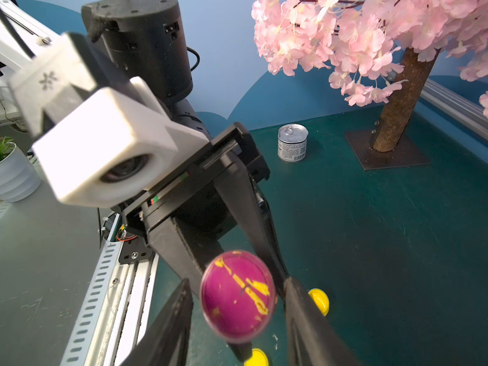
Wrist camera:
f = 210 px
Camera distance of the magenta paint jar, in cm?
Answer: Roughly 9.0cm
